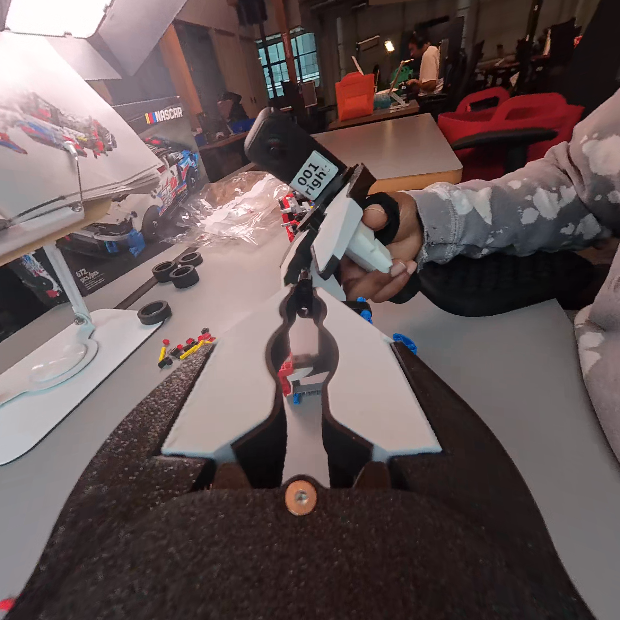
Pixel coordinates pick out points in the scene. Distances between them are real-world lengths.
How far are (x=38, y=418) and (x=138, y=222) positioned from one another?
0.415 m

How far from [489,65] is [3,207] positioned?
20.990ft

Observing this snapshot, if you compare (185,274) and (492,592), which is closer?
(492,592)

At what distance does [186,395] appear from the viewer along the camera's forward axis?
3.00 inches

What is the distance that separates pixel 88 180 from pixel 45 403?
0.863 ft

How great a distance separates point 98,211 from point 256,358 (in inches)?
15.21

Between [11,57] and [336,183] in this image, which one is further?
[11,57]

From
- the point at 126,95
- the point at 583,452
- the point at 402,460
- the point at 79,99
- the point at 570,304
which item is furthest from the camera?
the point at 126,95

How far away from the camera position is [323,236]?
169mm

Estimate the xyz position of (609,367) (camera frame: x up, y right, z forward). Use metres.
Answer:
(-0.042, 0.218, 0.202)

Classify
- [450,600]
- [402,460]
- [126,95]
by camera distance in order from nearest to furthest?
[450,600]
[402,460]
[126,95]

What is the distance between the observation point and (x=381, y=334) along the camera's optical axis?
0.100 metres

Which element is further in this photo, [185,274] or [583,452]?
[185,274]

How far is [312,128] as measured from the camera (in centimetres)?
303.8

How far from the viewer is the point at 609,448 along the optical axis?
0.180 meters

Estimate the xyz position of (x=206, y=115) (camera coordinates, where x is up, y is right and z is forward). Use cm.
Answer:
(191.6, -102.1, 280.9)

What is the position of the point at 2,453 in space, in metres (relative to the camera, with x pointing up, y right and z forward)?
(-0.137, -0.292, 0.262)

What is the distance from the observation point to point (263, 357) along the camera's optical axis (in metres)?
0.090

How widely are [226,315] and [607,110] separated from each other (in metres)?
0.460

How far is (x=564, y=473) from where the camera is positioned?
0.173 metres

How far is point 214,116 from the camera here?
2.920 metres

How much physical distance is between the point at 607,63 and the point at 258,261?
3.536 feet

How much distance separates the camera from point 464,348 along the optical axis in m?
0.266
